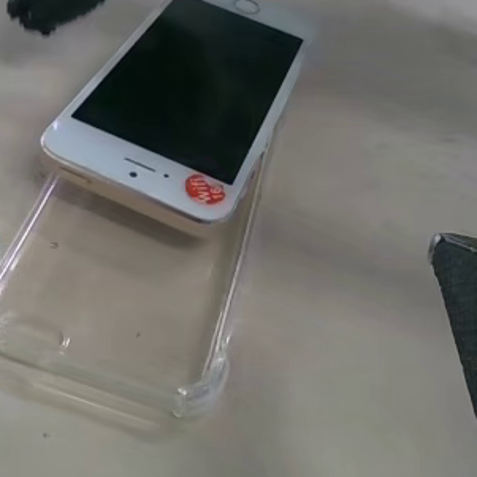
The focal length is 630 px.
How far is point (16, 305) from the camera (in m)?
0.15
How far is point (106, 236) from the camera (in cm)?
16.5
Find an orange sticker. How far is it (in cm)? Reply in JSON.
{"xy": [203, 190], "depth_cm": 16.7}
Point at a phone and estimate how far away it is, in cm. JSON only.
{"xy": [165, 133], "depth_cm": 18.0}
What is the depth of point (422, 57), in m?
0.27
